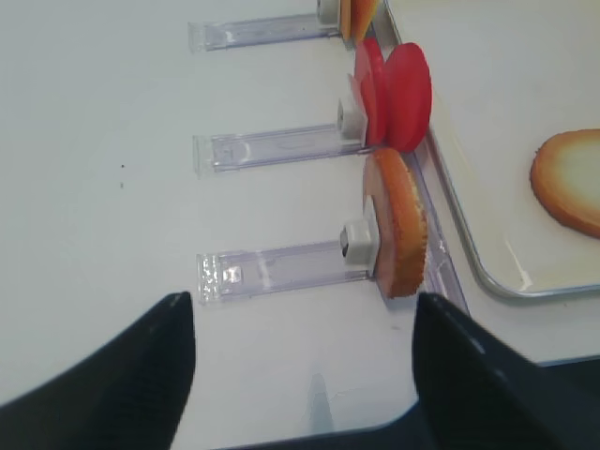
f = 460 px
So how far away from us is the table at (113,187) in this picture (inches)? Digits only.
15.1

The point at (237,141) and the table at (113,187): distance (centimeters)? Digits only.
11.0

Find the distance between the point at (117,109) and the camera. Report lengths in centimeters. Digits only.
42.6

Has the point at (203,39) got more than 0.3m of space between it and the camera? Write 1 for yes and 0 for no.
1

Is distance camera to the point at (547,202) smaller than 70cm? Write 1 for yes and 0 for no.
1

